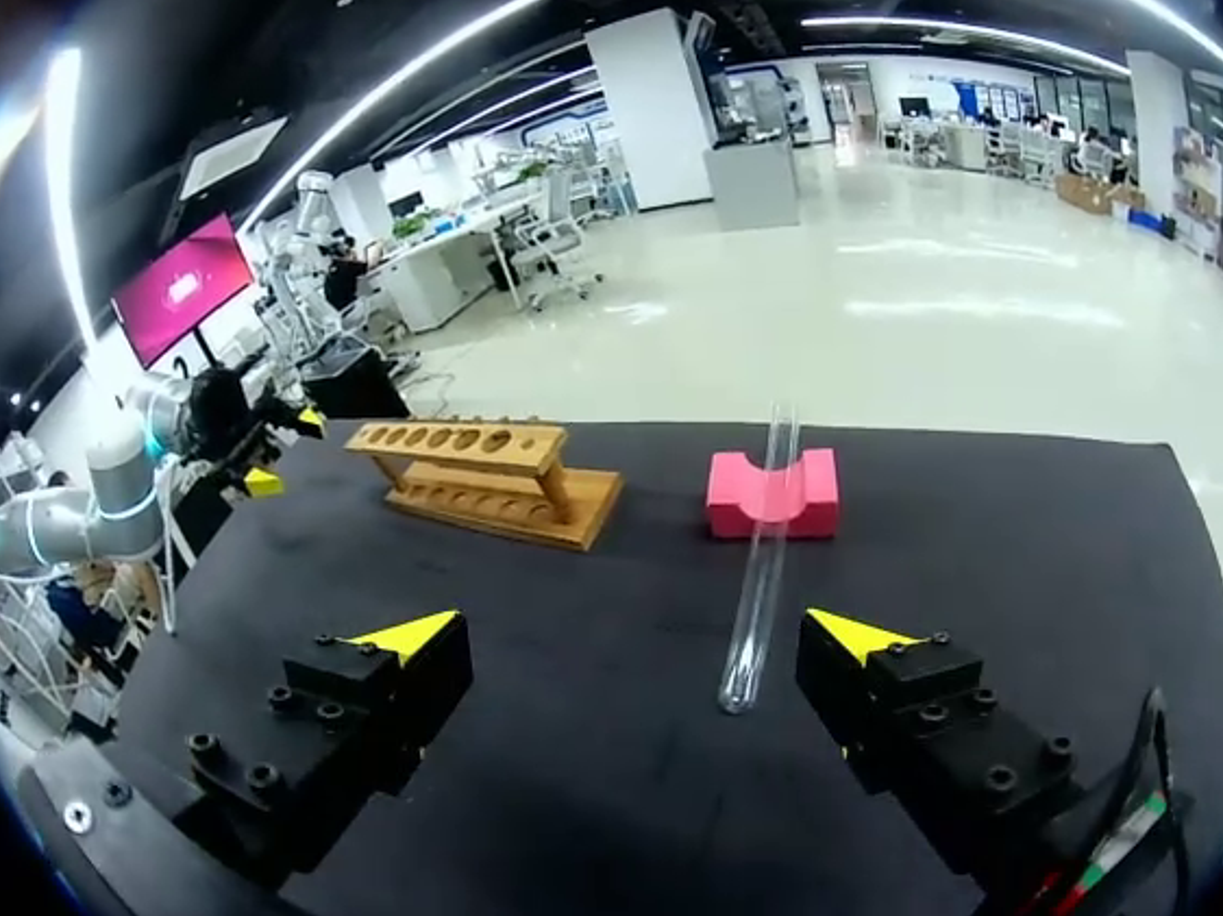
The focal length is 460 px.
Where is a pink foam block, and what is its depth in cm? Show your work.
Position in the image: (745, 494)
Edges: (708, 492), (836, 492)
Size in the image = 836 − 708 = 128 px
Actual size ≈ 7.8 cm
Depth = focal length × actual size ÷ size in the image = 460 × 7.8 ÷ 128 = 28.0 cm
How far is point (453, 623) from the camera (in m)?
0.100
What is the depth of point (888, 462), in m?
0.306
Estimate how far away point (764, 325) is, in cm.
221.1
